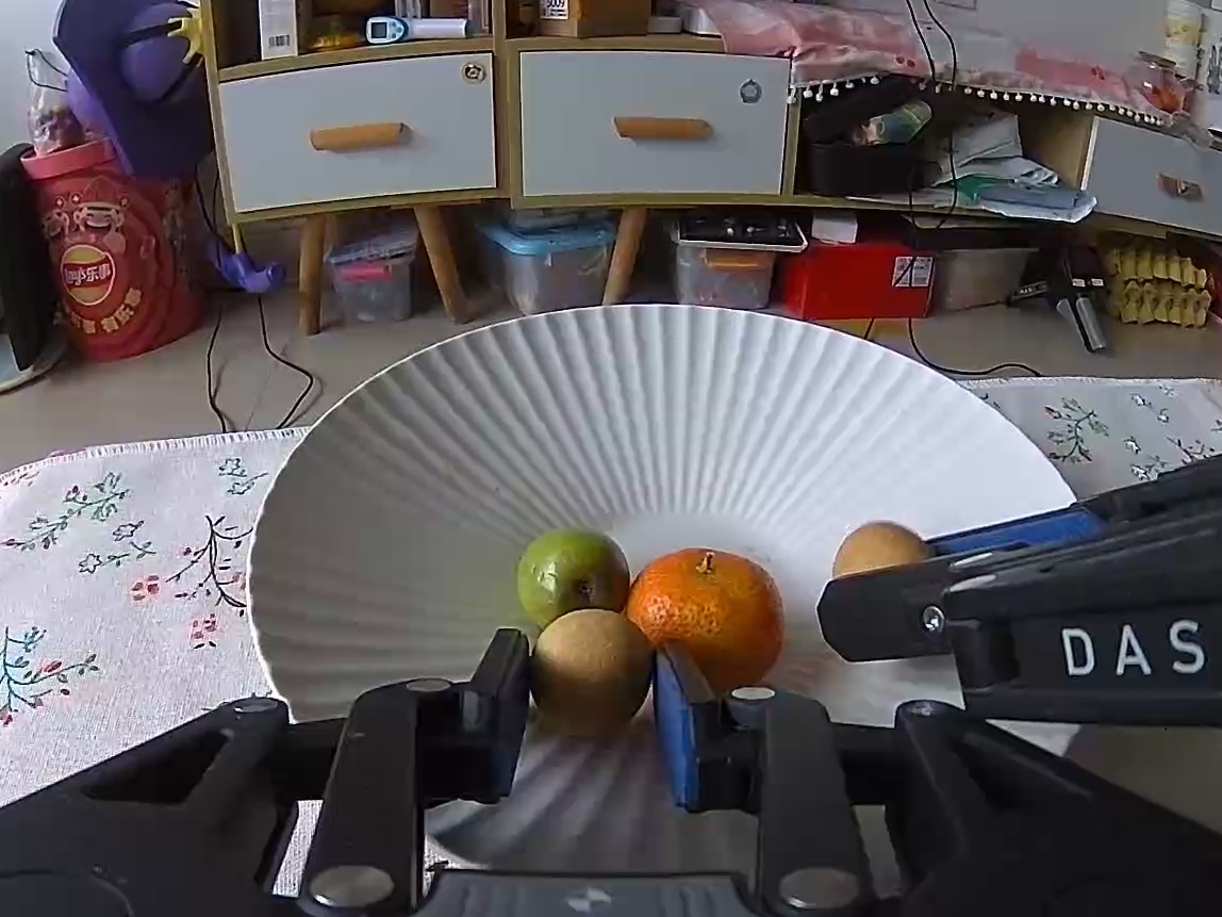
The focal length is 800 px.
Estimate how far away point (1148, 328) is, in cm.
120.5
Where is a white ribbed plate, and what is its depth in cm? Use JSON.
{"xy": [664, 406], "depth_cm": 25.3}
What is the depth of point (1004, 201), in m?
1.02
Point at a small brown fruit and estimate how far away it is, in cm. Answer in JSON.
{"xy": [590, 687], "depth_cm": 14.5}
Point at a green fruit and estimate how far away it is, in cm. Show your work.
Location: (571, 570)
Endpoints: (515, 587), (627, 561)
Span in the image = sqrt((627 - 515)^2 + (587 - 561)^2) = 115 px
Physical span: about 2.7 cm
Depth = focal length * physical span / span in the image = 800 * 2.7 / 115 = 18.8 cm
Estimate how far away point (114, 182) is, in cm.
91.9
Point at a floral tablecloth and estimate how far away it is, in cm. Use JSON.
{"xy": [80, 574], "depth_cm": 21.9}
